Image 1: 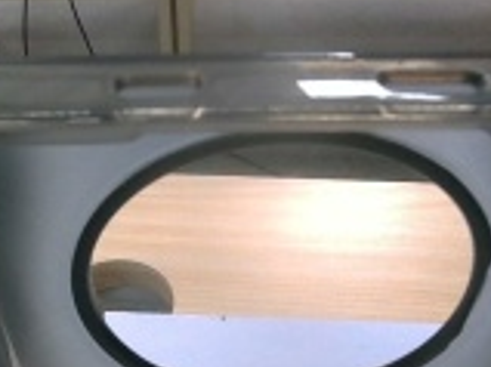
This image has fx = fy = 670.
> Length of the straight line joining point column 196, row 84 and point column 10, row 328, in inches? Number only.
1.4
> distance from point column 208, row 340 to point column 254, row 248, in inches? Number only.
2.8
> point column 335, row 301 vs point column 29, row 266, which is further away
point column 335, row 301
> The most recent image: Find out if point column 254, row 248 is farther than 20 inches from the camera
no
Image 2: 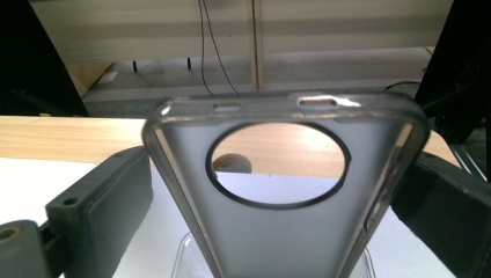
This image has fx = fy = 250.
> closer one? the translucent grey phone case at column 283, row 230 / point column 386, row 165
point column 386, row 165
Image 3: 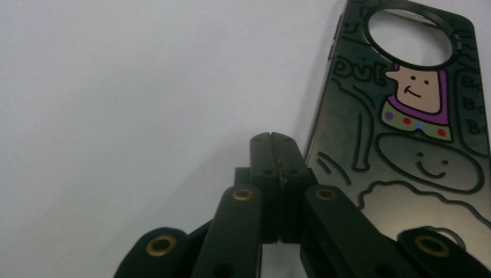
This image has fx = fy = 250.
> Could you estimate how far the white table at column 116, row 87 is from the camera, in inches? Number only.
5.1
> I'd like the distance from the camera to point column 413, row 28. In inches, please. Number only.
6.6
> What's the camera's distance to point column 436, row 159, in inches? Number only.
3.9
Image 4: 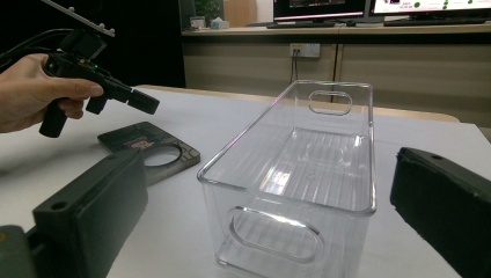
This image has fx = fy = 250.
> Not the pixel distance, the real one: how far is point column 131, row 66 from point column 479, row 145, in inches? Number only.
65.0
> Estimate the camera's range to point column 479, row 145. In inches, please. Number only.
12.3
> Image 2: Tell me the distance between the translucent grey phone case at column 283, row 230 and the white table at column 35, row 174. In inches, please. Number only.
11.9
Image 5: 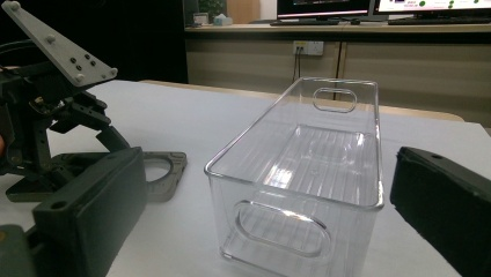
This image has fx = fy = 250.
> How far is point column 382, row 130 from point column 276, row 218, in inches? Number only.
9.5
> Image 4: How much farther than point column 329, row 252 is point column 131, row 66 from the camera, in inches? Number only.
55.6
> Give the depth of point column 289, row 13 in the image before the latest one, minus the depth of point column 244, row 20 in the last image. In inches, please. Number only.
-28.0
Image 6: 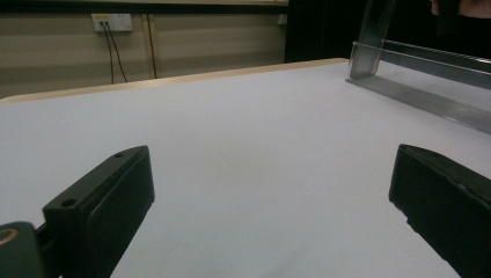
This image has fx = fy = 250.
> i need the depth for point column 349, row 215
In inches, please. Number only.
7.9
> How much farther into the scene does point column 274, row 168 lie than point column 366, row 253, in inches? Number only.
3.0
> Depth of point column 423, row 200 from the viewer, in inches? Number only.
3.2
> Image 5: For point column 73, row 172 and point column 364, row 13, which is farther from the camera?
point column 364, row 13
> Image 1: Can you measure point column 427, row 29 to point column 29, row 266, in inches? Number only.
73.0
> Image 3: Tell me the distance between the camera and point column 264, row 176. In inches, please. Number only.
2.9
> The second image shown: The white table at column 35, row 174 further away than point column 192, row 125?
yes
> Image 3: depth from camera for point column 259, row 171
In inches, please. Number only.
3.0
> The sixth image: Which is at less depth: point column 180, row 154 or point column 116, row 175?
point column 116, row 175
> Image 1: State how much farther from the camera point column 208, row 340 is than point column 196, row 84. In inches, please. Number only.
7.3
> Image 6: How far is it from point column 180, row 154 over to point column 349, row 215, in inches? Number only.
6.7
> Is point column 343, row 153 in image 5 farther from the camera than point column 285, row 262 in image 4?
yes
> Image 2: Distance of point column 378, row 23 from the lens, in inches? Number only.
47.0
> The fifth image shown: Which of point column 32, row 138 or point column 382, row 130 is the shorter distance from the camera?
point column 32, row 138
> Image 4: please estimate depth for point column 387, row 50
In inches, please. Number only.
51.8
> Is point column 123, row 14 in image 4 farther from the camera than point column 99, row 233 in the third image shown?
yes
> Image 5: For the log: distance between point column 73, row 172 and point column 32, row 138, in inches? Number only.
2.6
